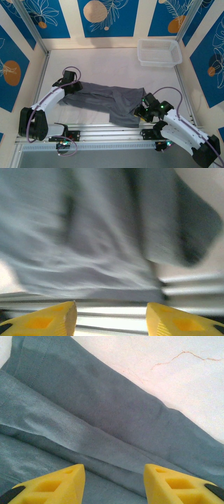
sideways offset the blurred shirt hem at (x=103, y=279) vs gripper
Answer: 0.9 cm to the left.
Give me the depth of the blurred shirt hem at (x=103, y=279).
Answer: 15.9 cm.
